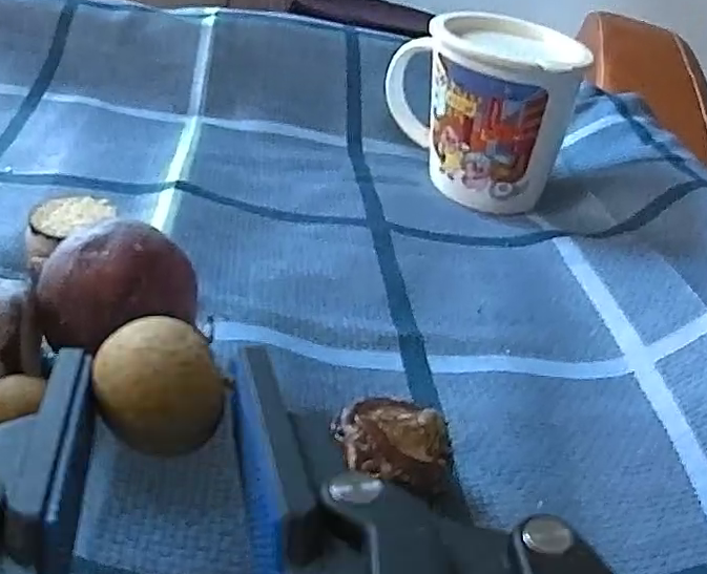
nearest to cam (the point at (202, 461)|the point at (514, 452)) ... the point at (202, 461)
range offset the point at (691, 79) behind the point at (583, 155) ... 30 inches
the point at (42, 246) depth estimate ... 8 inches
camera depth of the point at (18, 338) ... 6 inches
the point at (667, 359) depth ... 10 inches
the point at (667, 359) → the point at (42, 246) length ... 10 inches
